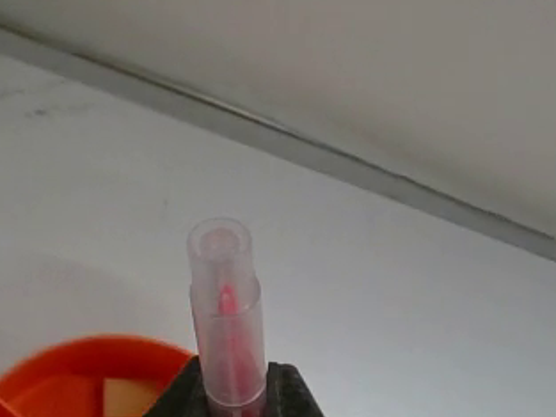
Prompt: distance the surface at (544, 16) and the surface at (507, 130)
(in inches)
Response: About 4.1in.

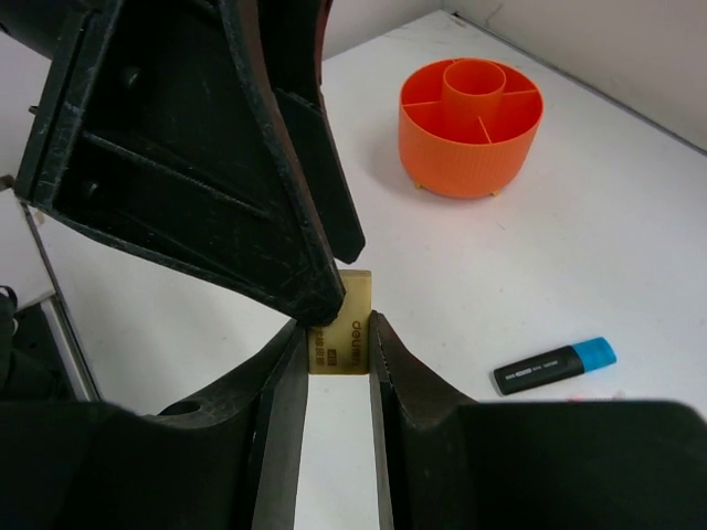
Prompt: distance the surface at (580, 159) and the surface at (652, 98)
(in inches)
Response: About 6.2in.

